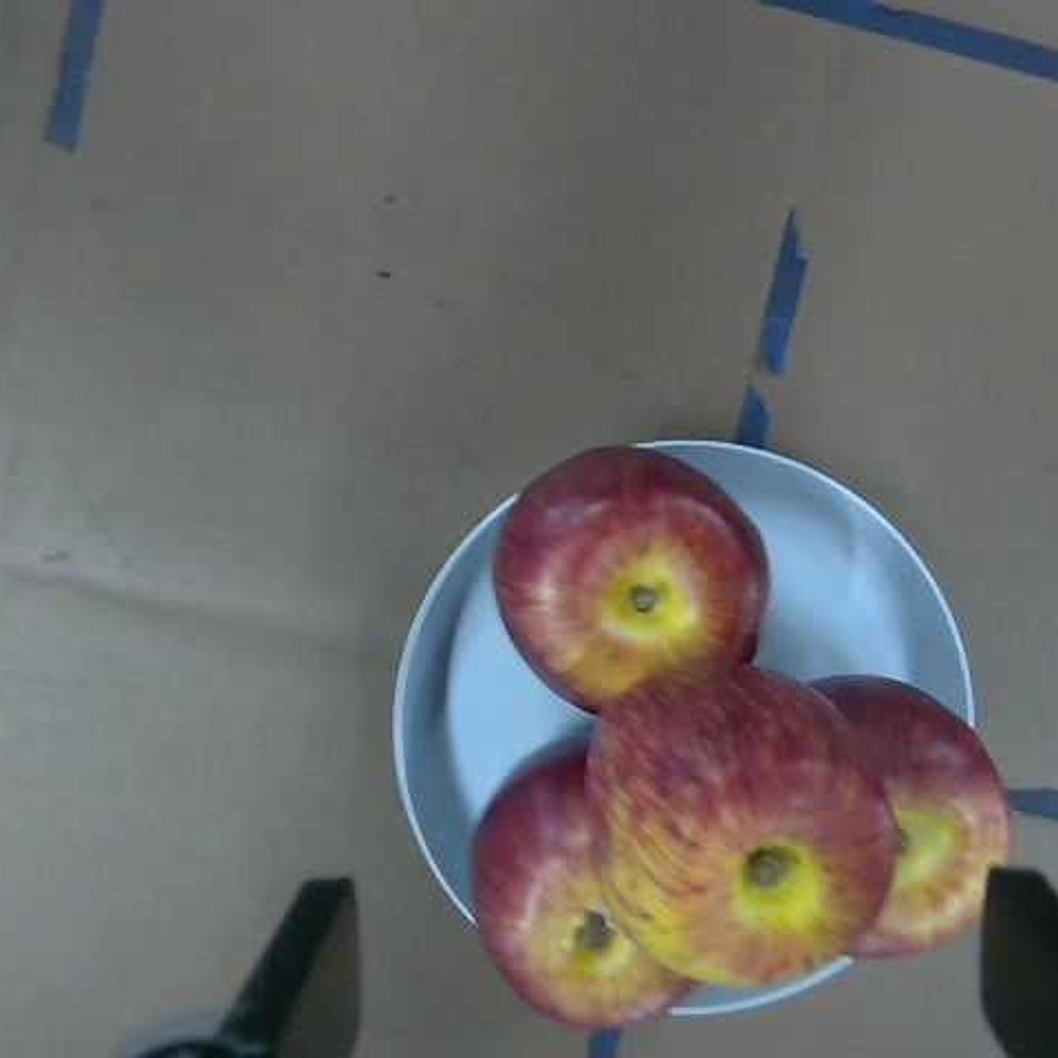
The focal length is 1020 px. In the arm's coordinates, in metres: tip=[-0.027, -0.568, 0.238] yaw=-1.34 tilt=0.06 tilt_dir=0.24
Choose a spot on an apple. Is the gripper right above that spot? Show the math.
Apple: pixel (750, 827)
Going straight down, the gripper lands at: (644, 768)
Gap right in the picture ≈ 0.023 m
Gap up in the picture ≈ -0.012 m
Picture right, in the arm's axes = (cos(yaw), sin(yaw)) = (cos(-1.34), sin(-1.34)) = (0.229, -0.973)
Picture up, in the arm's axes = (-sin(yaw), cos(yaw)) = (0.973, 0.229)
Move = gap right · picture right + gap up · picture up = 0.023 · (0.229, -0.973) + (-0.012) · (0.973, 0.229) = (-0.006, -0.025) m
New position = tip + move = (-0.027, -0.568) + (-0.006, -0.025) = (-0.033, -0.593) m
Distance to move = √((-0.006)² + (-0.025)²) = 0.026 m
Lined up (within 0.02 m)? 0.026 ≥ 0.02, so no
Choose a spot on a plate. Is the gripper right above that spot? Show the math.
Plate: pixel (849, 578)
Going straight down, the gripper lands at: (644, 768)
Gap right in the picture ≈ 0.074 m
Gap up in the picture ≈ 0.033 m
Picture right, in the arm's axes = (cos(yaw), sin(yaw)) = (cos(-1.34), sin(-1.34)) = (0.229, -0.973)
Picture up, in the arm's axes = (-sin(yaw), cos(yaw)) = (0.973, 0.229)
Move = gap right · picture right + gap up · picture up = 0.074 · (0.229, -0.973) + 0.033 · (0.973, 0.229) = (0.049, -0.064) m
New position = tip + move = (-0.027, -0.568) + (0.049, -0.064) = (0.022, -0.632) m
Distance to move = √(0.049² + (-0.064)²) = 0.081 m
Lined up (within 0.02 m)? 0.081 ≥ 0.02, so no
